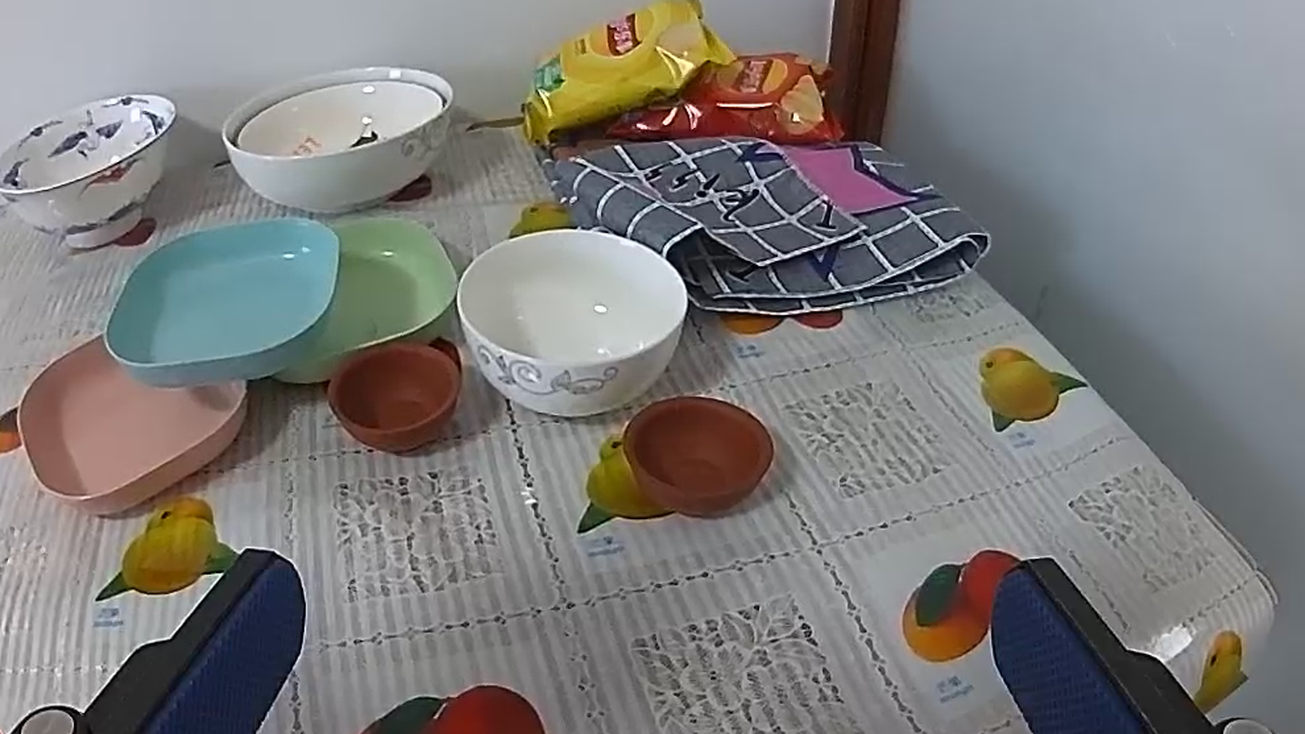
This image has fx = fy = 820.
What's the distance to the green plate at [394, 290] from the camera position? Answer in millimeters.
522 millimeters
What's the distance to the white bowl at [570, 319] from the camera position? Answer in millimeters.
474 millimeters
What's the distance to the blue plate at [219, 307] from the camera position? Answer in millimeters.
446 millimeters
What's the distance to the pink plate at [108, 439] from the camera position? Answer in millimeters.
395 millimeters
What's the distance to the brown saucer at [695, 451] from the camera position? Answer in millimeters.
407 millimeters
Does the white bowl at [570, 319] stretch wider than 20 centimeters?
no
